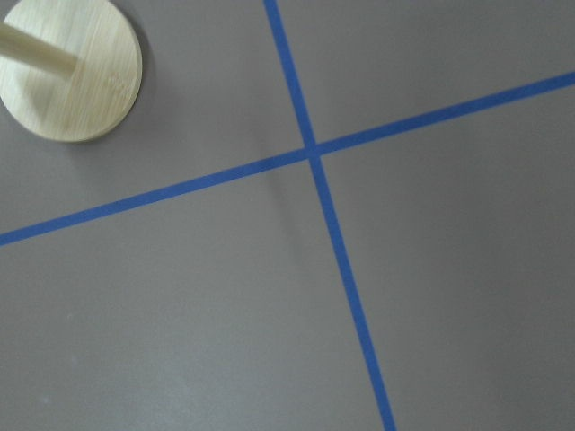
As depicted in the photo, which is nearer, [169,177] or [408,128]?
[408,128]

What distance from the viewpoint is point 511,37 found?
32.2cm

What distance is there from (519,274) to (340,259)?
5.74 inches

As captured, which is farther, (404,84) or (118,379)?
(118,379)

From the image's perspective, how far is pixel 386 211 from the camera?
34.4cm

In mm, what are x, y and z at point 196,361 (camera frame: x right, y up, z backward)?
(-82, -128, -373)

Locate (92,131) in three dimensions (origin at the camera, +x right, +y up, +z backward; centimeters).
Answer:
(-16.2, 7.2, -34.8)

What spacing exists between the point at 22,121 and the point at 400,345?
1.218 feet

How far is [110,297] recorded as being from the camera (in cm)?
37.4

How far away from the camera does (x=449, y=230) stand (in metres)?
0.341

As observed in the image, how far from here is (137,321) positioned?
374 millimetres

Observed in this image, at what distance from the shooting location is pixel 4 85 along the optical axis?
13.76 inches

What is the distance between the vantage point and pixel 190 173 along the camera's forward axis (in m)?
0.356

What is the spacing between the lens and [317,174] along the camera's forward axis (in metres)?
0.346

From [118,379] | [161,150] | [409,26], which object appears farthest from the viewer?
[118,379]

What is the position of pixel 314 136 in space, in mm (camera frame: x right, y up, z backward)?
(21, 67, -343)

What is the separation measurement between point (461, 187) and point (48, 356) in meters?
0.396

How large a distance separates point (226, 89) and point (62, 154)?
6.15 inches

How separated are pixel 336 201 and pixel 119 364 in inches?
9.64

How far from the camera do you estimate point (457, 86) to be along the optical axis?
32.9 cm

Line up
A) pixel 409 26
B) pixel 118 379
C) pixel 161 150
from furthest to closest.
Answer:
pixel 118 379 > pixel 161 150 > pixel 409 26

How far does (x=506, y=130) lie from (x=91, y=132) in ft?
1.104

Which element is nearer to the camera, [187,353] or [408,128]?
[408,128]
